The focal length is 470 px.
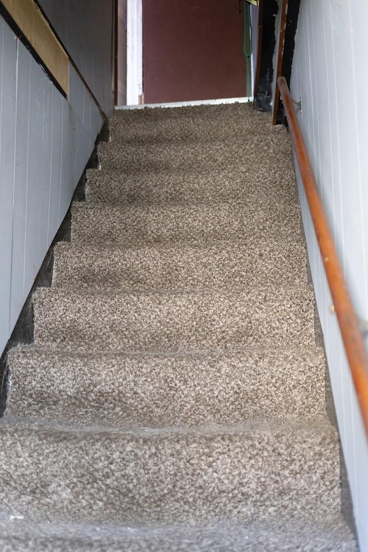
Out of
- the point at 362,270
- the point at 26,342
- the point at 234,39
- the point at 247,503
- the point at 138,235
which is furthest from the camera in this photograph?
the point at 234,39

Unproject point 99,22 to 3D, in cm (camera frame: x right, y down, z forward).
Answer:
(-57, -170, 322)

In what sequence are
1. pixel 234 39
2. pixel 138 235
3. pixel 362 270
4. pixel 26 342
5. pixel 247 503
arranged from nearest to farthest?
1. pixel 362 270
2. pixel 247 503
3. pixel 26 342
4. pixel 138 235
5. pixel 234 39

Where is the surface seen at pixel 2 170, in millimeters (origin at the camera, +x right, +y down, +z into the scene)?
(-620, -361, 1633)

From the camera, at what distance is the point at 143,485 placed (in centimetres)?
126

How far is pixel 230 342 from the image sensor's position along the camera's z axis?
66.4 inches

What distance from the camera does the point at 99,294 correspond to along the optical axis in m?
1.82

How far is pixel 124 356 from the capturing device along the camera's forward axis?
1.55 meters

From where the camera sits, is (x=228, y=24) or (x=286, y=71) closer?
(x=286, y=71)

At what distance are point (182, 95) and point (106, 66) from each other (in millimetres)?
1298

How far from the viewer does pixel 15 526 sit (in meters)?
1.19

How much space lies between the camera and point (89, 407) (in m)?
1.52

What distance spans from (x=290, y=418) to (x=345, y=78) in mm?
970

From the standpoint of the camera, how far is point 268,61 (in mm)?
2925

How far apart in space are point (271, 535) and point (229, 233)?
133 cm

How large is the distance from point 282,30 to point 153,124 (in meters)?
1.04

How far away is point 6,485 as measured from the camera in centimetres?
131

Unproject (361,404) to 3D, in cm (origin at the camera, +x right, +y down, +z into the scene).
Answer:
(29, 21, 77)

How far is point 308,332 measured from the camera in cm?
166

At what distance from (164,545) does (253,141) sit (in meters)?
2.12

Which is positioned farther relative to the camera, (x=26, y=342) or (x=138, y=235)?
(x=138, y=235)

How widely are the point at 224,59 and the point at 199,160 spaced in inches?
90.1
